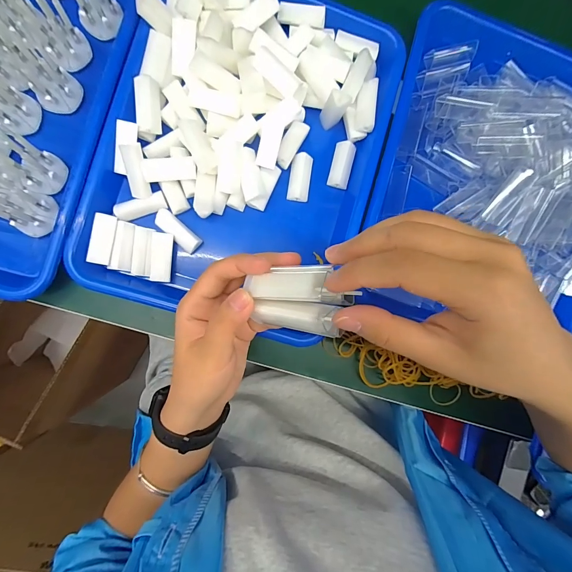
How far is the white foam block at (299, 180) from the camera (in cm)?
32.4
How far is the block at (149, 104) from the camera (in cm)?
29.3
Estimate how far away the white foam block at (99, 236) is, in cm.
29.5
